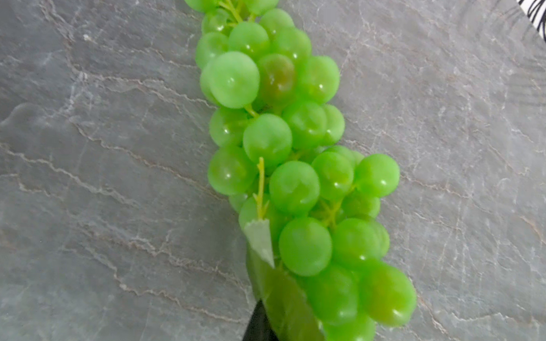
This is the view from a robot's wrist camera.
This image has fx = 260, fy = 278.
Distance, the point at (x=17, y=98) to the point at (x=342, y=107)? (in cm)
About 15.6 centimeters.
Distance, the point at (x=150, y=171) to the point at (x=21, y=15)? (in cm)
About 8.0 centimeters.
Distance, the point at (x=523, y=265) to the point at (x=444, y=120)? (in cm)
About 12.8 centimeters.
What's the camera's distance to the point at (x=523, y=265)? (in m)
About 0.205 meters.
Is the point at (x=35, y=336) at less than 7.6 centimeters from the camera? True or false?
False.
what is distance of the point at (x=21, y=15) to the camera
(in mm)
About 113 millimeters.
